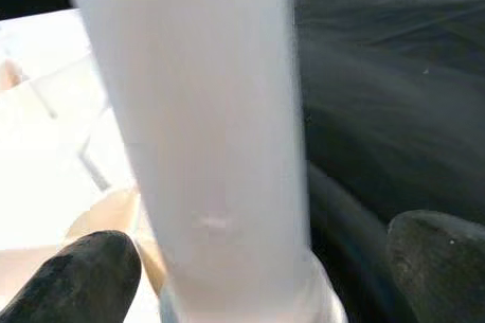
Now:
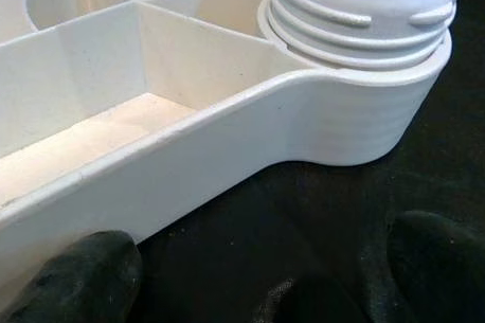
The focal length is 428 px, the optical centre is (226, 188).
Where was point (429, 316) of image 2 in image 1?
on the gripper
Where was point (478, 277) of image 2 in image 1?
on the gripper
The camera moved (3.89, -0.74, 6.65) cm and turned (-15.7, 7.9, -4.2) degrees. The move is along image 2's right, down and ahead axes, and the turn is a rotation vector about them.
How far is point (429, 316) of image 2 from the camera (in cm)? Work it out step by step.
In image 1: it moves with the camera, so can't triangulate
Depth: about 8.1 cm
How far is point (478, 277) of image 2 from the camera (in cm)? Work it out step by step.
In image 1: it moves with the camera, so can't triangulate
Depth: about 7.0 cm
